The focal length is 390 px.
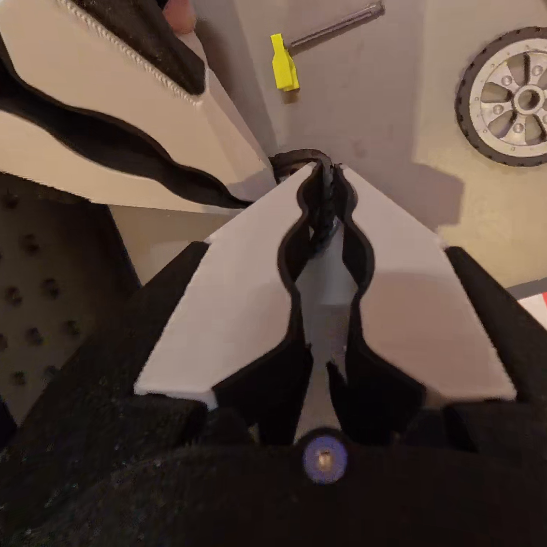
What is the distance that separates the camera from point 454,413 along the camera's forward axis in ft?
0.20

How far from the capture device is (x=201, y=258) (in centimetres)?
9.4

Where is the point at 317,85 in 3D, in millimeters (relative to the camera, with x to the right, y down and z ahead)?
(17, -73, 140)

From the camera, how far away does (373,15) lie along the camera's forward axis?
0.404 ft

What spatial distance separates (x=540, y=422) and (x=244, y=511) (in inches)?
1.76

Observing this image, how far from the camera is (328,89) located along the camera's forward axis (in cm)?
13.9

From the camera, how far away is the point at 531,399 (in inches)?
2.42

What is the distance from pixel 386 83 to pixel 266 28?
0.05 meters

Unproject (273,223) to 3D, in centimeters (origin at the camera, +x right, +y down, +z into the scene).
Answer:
(0.1, -1.4, 10.2)

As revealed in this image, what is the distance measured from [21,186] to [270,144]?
8.4 cm

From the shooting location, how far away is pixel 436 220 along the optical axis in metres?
0.14

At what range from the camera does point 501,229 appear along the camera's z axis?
0.451ft

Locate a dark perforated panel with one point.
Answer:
(5,288)

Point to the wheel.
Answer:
(296, 160)

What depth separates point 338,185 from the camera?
122 millimetres

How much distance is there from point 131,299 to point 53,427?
26 millimetres
